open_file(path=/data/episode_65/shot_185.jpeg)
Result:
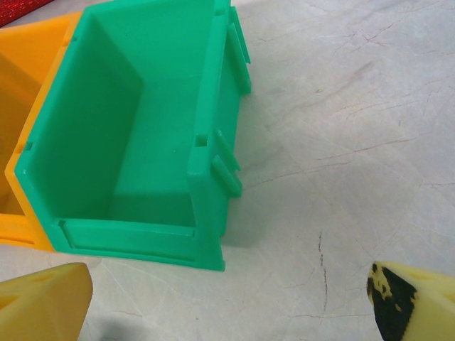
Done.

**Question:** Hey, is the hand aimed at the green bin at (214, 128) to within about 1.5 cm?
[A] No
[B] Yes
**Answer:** [A] No

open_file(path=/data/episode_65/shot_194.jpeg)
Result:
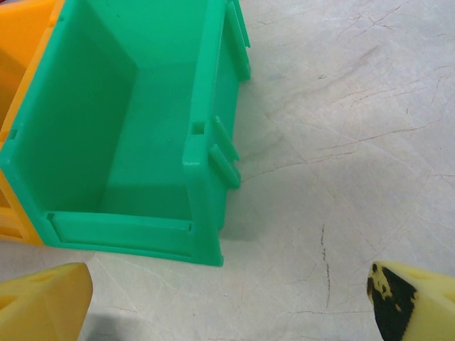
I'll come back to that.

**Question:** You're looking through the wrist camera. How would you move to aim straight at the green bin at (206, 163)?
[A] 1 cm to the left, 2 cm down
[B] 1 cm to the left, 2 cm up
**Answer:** [B] 1 cm to the left, 2 cm up

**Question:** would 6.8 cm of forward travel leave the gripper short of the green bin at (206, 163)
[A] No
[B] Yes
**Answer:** [A] No

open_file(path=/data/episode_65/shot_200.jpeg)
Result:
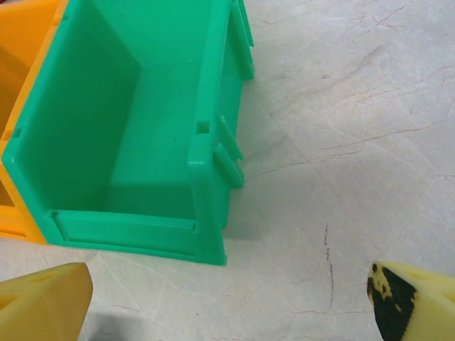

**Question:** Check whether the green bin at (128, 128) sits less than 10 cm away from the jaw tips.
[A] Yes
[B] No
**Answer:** [B] No

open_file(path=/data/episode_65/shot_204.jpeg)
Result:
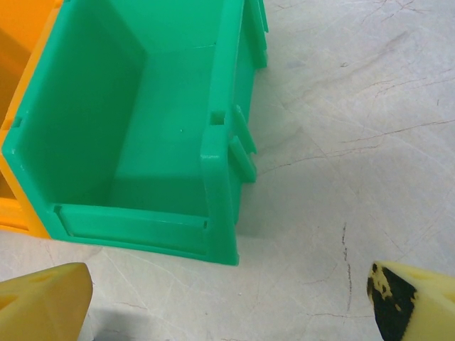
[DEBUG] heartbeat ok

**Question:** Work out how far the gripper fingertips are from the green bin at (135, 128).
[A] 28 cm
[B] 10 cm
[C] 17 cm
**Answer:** [C] 17 cm

